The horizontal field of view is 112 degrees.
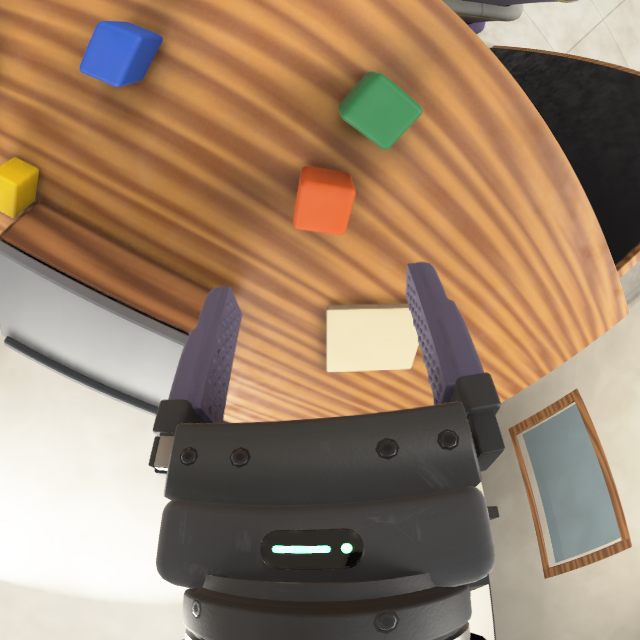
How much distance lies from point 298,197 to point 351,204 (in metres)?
0.034

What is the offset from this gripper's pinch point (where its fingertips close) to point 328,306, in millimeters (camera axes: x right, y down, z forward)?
(8, -1, 178)

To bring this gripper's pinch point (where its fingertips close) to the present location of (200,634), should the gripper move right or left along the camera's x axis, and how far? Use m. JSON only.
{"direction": "left", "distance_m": 0.020}

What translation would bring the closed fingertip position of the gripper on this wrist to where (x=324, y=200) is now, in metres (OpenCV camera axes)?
(0.003, -0.063, 0.067)

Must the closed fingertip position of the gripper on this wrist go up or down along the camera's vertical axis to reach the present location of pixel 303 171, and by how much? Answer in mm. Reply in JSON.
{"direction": "up", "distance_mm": 87}

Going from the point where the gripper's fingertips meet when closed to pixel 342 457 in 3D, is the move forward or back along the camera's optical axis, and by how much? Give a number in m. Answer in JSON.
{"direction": "back", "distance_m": 0.067}

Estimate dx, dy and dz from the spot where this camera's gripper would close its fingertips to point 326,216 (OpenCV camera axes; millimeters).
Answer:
(4, -55, 75)

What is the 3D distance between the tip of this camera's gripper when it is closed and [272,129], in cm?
13.6

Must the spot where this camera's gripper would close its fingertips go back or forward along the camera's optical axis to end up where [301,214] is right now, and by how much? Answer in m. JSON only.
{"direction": "forward", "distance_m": 0.074}

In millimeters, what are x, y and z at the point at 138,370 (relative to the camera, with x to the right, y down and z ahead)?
(-163, 45, 261)

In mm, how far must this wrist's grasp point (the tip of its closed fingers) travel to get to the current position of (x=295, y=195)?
130

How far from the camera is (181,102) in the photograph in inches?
6.83

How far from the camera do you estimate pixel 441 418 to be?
6.5 centimetres

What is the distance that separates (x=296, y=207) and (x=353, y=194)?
0.038m

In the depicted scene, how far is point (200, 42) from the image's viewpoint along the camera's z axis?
145 millimetres

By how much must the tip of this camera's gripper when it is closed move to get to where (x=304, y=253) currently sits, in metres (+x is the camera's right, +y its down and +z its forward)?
(-0.013, -0.043, 0.138)

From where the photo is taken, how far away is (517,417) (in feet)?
8.247

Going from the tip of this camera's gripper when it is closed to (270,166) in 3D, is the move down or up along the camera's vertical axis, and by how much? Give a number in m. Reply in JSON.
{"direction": "up", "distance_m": 0.096}

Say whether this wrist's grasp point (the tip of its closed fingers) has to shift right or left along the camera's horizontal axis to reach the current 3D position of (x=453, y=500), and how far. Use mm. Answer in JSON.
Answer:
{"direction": "right", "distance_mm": 25}

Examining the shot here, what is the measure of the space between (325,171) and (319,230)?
1.65 inches
